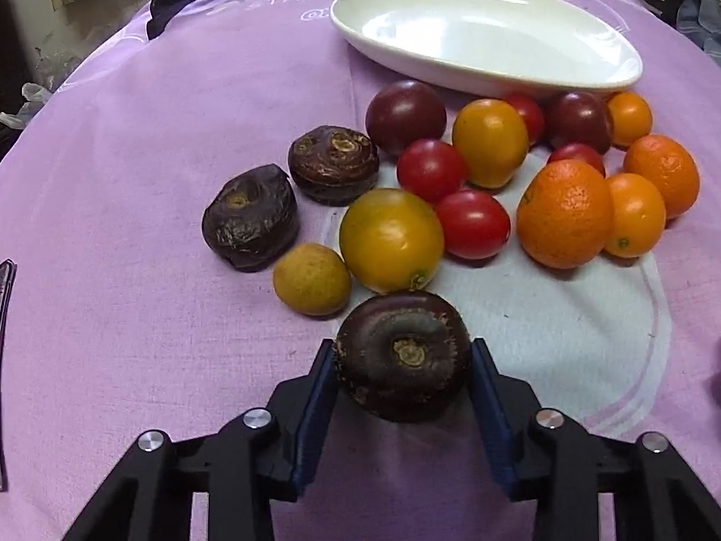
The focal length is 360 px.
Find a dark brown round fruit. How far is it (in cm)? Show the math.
Location: (402, 347)
Endpoints: (336, 363), (470, 351)
Size in the image = sqrt((470 - 336)**2 + (363 - 351)**2) = 135 px
True size ~ 4.1 cm
Distance from the camera = focal length * true size / size in the image = 360 * 4.1 / 135 = 10.9 cm
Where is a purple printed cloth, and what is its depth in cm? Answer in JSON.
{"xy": [132, 329], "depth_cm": 12.9}
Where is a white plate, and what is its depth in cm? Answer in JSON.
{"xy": [468, 34], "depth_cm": 26.3}
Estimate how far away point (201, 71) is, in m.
0.25
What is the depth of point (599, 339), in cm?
12.8
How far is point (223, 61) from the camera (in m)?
0.26
